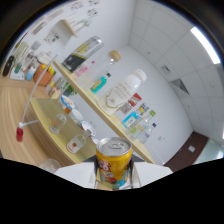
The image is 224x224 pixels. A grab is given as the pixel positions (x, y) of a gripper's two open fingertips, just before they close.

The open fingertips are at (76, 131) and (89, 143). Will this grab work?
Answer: Yes

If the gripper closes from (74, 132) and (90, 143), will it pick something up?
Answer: Yes

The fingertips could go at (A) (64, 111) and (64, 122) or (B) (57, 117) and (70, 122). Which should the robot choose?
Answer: A

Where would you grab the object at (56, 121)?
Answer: [[56, 111], [69, 121]]

